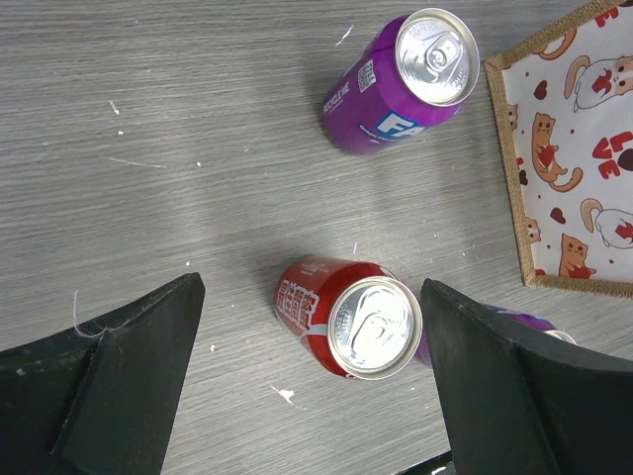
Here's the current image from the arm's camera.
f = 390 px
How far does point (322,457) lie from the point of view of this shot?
12.3 in
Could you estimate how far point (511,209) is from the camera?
14.4 in
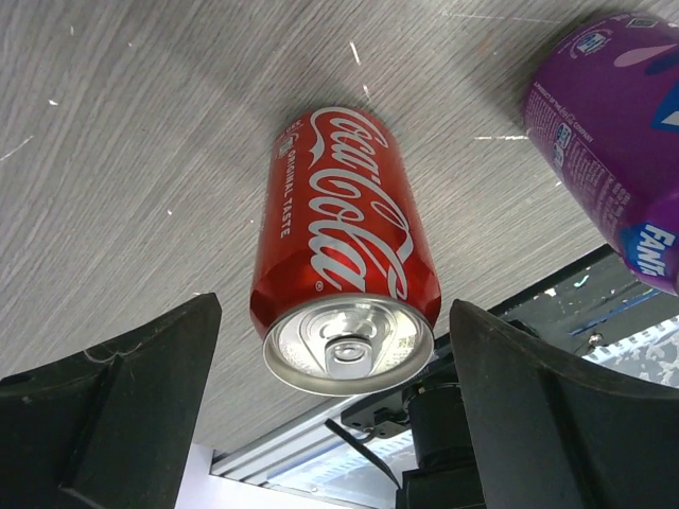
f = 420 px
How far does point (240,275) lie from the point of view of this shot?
10.6 in
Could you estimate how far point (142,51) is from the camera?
6.8 in
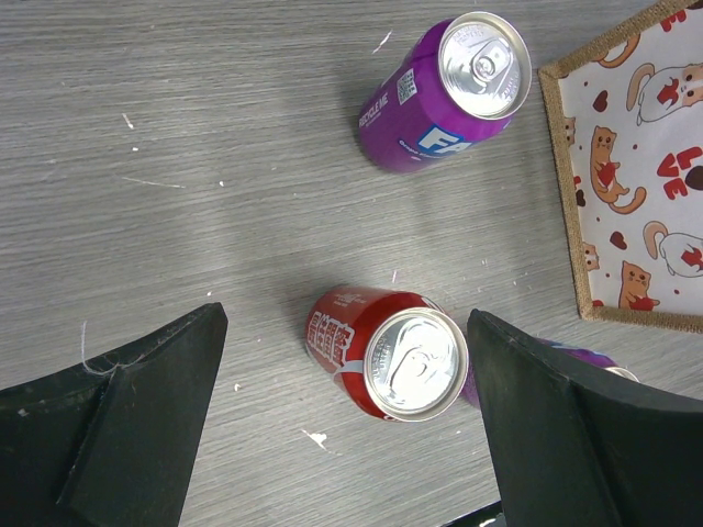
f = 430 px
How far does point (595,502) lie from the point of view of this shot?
2.9 in
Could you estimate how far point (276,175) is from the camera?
11.6 in
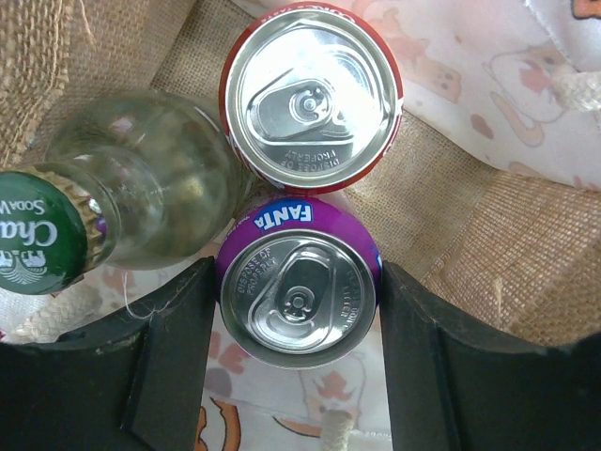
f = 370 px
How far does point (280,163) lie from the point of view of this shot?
4.7 in
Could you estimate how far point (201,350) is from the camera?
4.8 in
